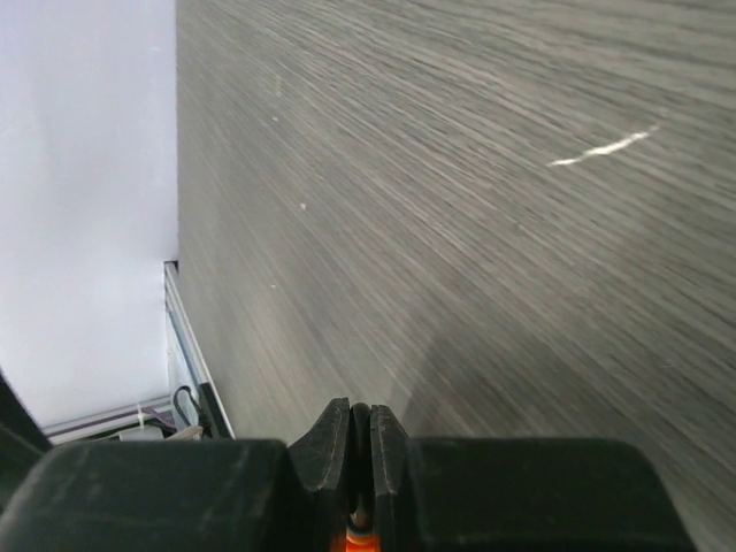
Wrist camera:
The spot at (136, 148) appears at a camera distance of 0.51 m.
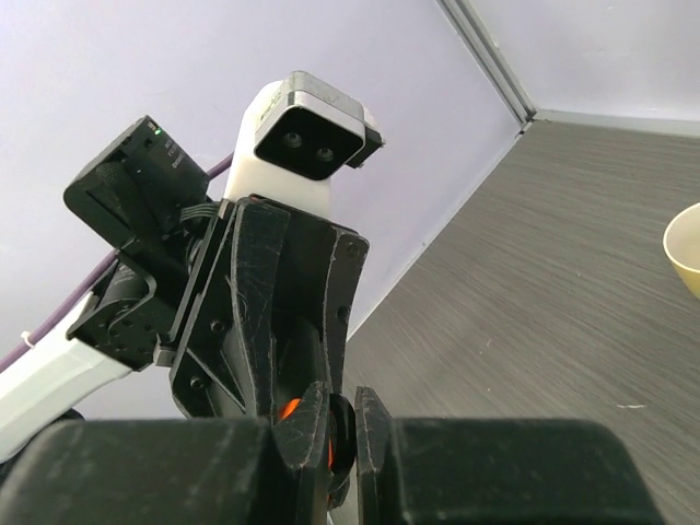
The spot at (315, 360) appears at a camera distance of 0.18 m.
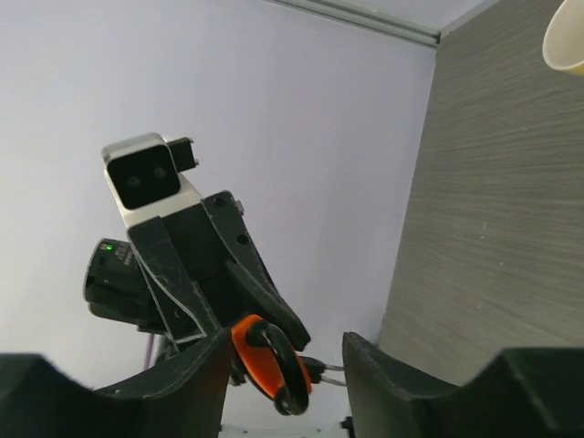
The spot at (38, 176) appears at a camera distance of 0.66 m.
